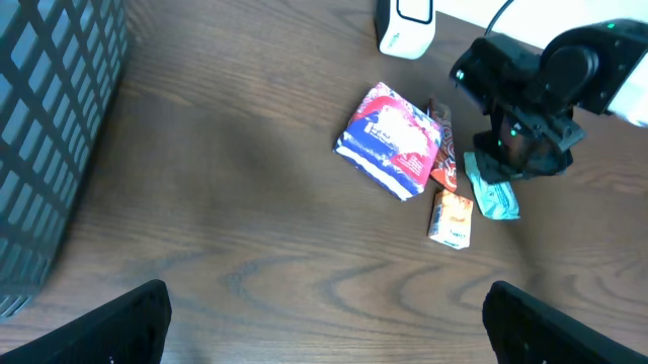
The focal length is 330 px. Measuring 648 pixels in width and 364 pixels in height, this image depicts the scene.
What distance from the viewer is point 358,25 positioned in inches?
22.98

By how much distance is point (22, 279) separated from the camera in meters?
0.257

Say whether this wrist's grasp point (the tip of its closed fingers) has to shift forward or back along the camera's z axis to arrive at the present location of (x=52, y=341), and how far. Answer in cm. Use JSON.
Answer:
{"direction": "back", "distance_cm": 3.4}

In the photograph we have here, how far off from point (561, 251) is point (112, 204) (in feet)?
2.273

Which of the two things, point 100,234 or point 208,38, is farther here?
point 208,38

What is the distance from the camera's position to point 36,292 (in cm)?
29.7

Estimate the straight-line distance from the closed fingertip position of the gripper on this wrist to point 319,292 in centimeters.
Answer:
32.2

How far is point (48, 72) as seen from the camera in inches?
8.89

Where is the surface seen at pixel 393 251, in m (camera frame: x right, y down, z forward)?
(0.094, 0.095, 0.457)

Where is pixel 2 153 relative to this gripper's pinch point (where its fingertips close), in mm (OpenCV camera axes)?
(-192, -51, 99)

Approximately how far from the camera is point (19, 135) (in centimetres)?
20.9

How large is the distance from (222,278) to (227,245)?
0.123 ft

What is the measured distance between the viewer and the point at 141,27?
43.4cm

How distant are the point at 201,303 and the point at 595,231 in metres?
0.715

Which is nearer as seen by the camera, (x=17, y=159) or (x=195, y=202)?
(x=17, y=159)

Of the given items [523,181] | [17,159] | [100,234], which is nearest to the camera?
[17,159]

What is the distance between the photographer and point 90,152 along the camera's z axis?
0.347m

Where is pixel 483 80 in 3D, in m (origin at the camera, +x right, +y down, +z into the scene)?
(0.167, -0.108, 0.346)

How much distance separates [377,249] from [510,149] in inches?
8.13

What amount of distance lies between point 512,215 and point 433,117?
0.209 metres

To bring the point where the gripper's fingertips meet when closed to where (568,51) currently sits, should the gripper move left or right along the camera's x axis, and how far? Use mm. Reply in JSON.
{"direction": "right", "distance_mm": 196}

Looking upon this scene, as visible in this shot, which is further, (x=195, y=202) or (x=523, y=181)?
(x=523, y=181)

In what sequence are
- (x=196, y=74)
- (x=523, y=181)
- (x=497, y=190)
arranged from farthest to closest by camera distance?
(x=523, y=181) → (x=497, y=190) → (x=196, y=74)

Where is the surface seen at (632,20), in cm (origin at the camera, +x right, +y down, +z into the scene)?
(25.4, -13.4, 27.1)

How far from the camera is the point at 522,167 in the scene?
410 millimetres

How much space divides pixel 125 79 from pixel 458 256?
1.690ft

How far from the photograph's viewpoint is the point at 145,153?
38.3 centimetres
